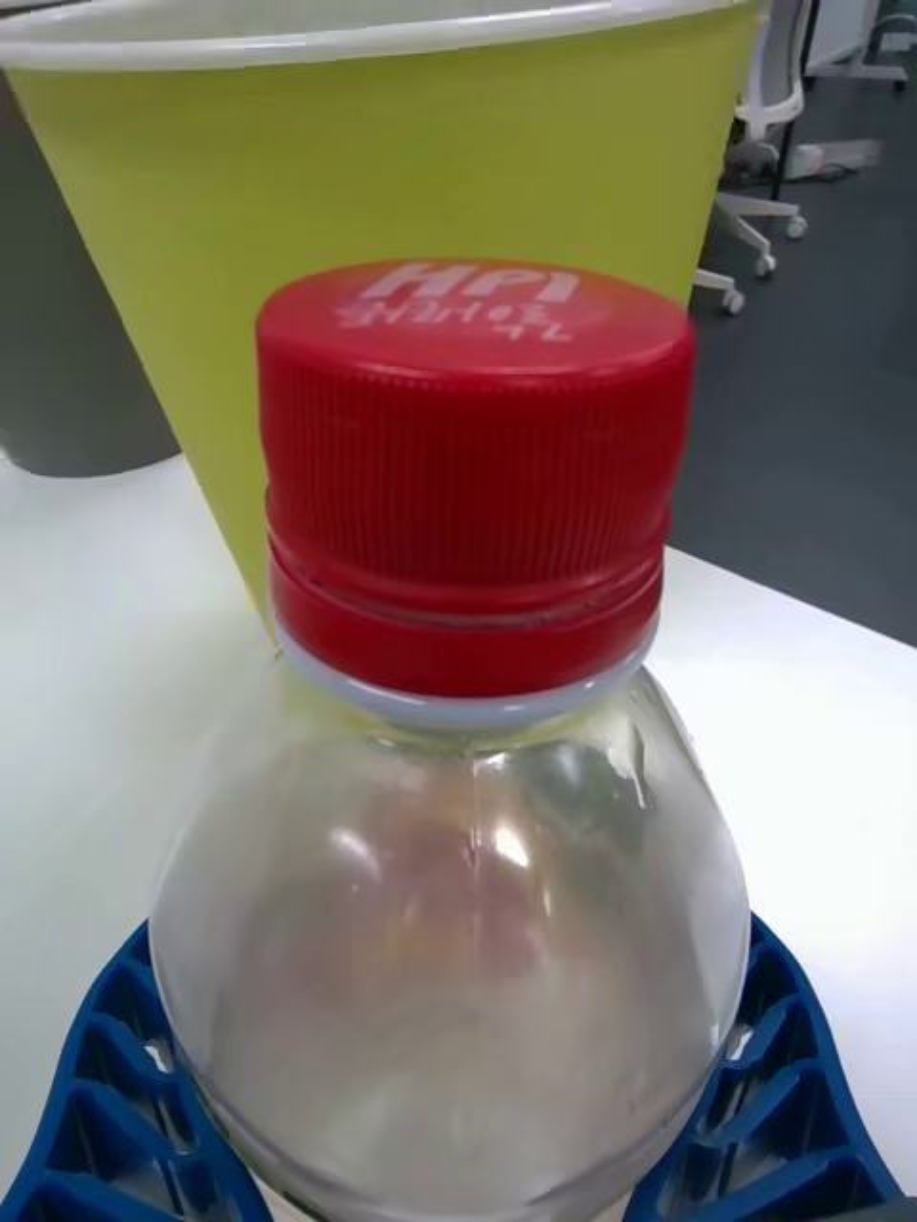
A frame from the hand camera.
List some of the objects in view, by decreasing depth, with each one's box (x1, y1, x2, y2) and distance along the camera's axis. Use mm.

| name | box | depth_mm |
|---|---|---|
| white office chair | [693, 0, 810, 313] | 2334 |
| dark gray cup | [0, 74, 178, 477] | 441 |
| yellow-green paper cup | [0, 0, 753, 609] | 154 |

